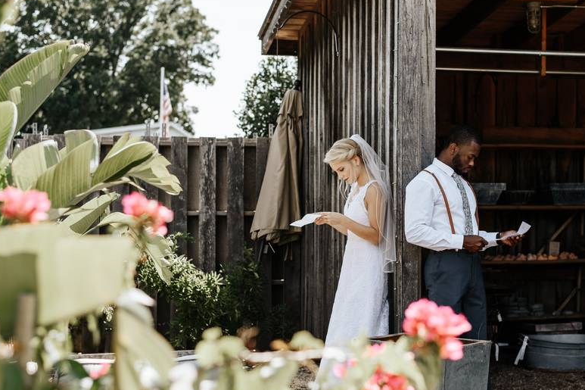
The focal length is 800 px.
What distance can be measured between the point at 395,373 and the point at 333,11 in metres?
4.85

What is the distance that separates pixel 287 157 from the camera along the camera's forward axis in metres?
7.03

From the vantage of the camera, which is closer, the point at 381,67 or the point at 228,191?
the point at 381,67

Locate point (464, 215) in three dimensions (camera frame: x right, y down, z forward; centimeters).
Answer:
(90, 11, 419)

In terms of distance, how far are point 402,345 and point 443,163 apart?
269 centimetres

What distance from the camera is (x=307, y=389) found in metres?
5.56

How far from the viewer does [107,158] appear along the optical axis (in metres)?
2.82

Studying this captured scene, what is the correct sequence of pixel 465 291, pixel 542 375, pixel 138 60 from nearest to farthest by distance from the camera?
pixel 465 291 < pixel 542 375 < pixel 138 60

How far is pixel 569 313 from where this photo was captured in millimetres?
7467

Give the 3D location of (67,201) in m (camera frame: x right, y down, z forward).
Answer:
(-0.78, 0.02, 2.81)

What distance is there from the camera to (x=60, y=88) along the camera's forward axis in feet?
86.6

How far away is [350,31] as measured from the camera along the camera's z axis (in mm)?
5478

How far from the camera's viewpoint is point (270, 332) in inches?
270

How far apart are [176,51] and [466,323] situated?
27769mm

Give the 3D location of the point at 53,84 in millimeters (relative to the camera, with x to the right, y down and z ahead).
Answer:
(-964, -446, 3273)

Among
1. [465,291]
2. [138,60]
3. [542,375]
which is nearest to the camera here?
[465,291]

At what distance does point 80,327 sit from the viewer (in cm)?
663

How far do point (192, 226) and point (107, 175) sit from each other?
171 inches

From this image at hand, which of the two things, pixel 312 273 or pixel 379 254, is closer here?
pixel 379 254

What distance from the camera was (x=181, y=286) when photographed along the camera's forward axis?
6.50 meters

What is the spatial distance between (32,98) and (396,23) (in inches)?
78.0

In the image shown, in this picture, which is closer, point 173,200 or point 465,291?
point 465,291

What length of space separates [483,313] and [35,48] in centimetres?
2540
